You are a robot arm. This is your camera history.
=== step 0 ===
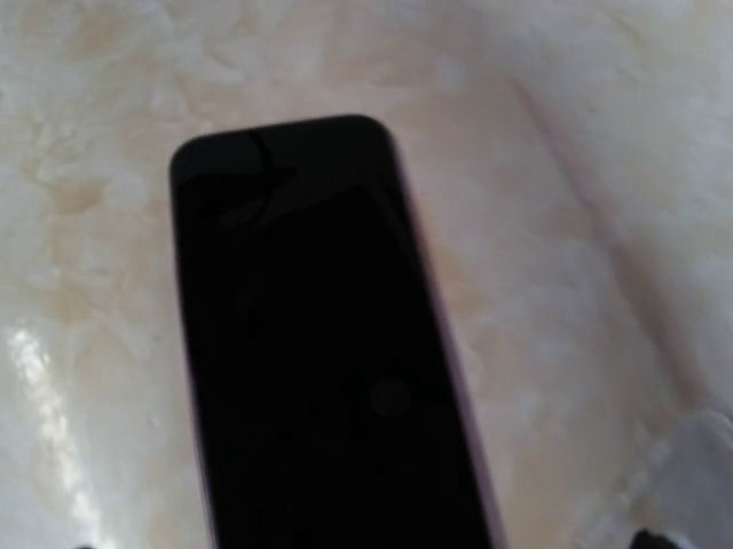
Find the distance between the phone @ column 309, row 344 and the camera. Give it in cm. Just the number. 16.0
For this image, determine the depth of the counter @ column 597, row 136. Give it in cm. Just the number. 19.7
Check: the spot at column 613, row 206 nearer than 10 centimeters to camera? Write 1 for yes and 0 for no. 0
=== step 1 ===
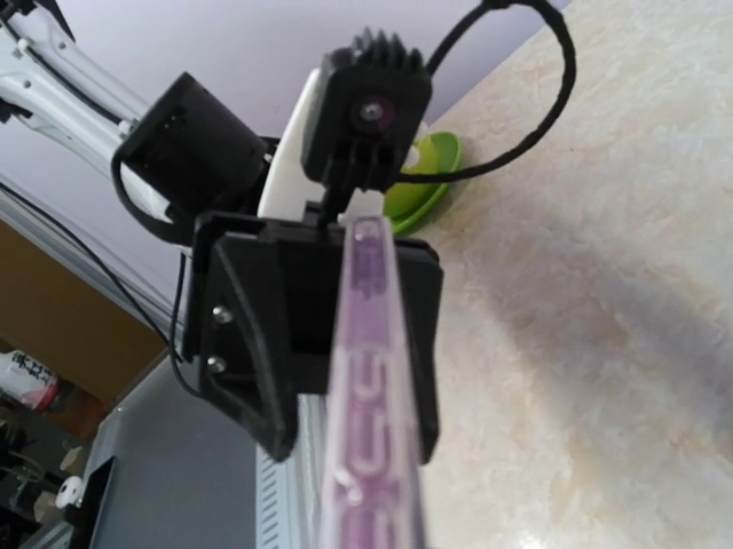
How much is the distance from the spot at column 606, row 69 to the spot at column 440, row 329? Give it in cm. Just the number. 29.5
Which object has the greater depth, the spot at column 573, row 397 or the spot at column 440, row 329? spot at column 440, row 329
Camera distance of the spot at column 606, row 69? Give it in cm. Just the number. 50.6
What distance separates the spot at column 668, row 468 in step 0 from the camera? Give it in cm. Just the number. 15.8
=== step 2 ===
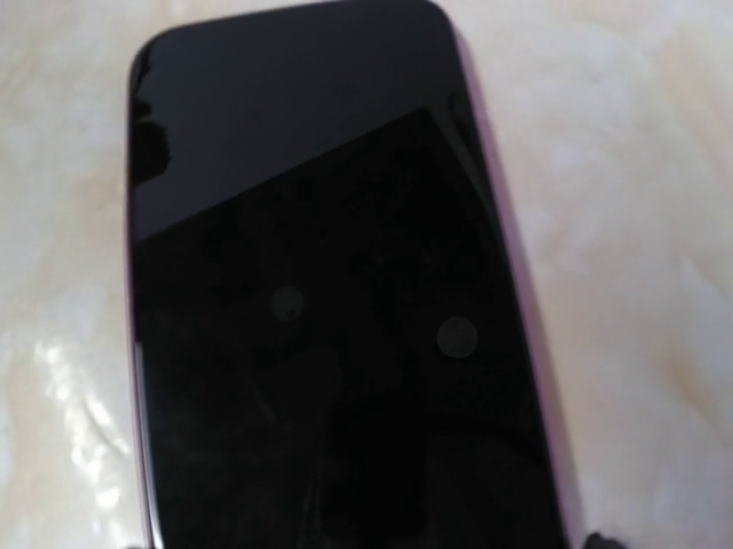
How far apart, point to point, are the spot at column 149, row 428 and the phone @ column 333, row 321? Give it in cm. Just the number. 3.9
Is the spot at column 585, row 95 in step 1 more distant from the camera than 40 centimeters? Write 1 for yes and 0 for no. 1
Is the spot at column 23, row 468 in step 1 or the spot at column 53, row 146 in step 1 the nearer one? spot at column 53, row 146 in step 1
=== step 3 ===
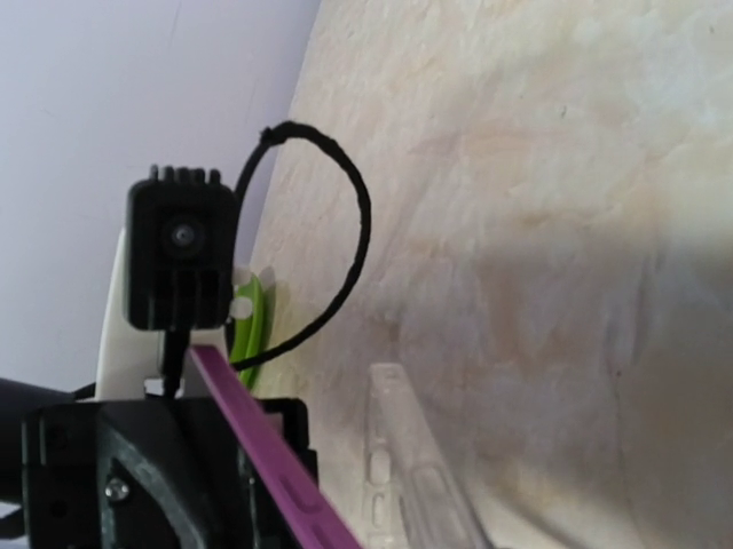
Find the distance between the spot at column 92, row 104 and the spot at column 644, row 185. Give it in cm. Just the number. 70.2
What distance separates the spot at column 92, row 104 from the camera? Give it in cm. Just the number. 69.6
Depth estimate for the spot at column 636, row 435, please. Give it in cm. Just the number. 16.5
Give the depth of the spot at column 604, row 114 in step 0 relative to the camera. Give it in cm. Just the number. 20.0
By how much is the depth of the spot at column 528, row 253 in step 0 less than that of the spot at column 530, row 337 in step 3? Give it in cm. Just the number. 4.2
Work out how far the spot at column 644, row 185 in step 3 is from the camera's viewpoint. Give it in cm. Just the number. 18.5
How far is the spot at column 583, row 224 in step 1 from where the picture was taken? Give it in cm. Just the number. 40.5
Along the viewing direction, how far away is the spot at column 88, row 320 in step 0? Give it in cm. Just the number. 16.5
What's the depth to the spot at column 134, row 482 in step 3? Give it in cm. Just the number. 15.7
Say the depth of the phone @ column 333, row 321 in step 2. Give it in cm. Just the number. 10.7
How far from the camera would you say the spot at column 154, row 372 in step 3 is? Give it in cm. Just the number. 20.6
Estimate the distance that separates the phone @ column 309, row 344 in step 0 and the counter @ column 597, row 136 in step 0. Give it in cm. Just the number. 12.5
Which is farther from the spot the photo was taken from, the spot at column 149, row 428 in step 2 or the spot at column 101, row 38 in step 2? spot at column 101, row 38 in step 2
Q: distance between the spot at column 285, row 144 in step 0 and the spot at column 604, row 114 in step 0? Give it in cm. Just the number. 11.5
